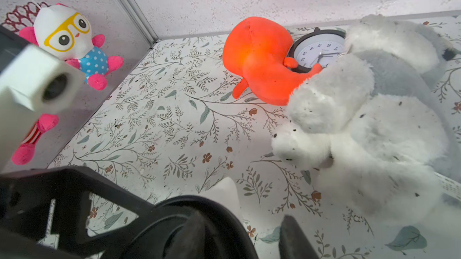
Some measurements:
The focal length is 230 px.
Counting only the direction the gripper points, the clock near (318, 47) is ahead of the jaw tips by 34.0 centimeters.
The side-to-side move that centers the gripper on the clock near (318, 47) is 13.2 centimeters to the right.
